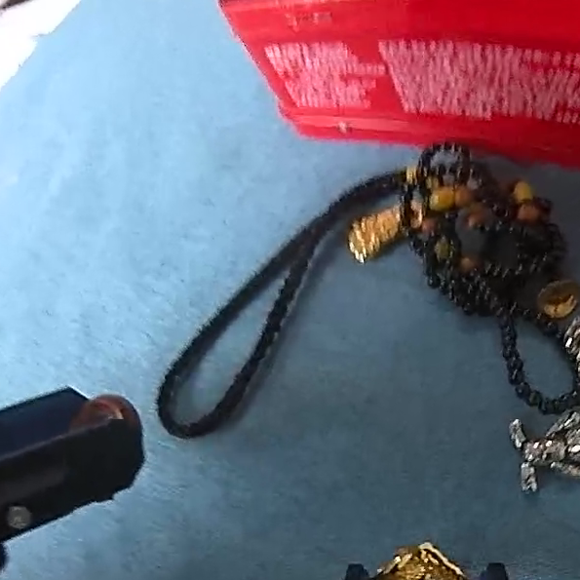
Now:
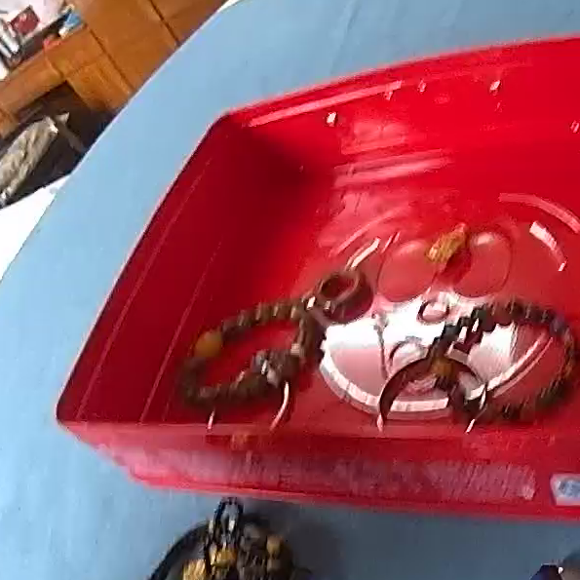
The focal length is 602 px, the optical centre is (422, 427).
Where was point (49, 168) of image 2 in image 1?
out of view
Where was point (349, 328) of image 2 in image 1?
out of view
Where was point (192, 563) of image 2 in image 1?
[374, 215]
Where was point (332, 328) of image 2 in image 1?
out of view
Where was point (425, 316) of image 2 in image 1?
out of view
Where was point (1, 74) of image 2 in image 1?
out of view
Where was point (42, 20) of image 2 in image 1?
out of view
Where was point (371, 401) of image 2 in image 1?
out of view
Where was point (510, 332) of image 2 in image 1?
out of view
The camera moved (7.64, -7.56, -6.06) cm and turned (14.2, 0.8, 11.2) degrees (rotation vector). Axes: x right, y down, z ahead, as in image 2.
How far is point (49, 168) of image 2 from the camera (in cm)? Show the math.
Same point in image 1: out of view, so can't triangulate
Estimated depth: about 186.6 cm
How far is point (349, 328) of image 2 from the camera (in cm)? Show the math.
Same point in image 1: out of view, so can't triangulate
Estimated depth: about 28.4 cm
